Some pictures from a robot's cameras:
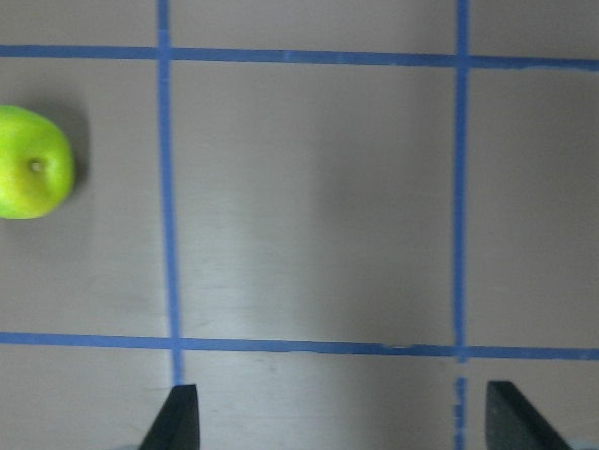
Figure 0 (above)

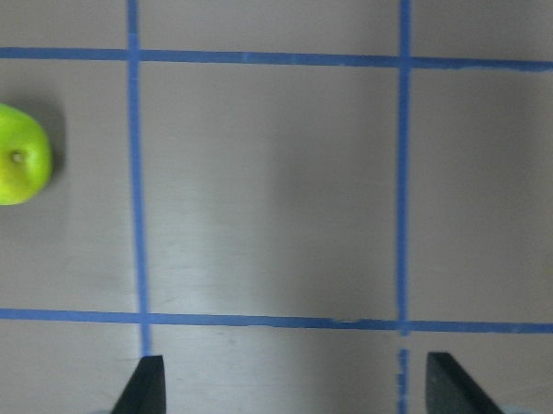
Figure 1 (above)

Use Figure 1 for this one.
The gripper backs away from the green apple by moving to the right.
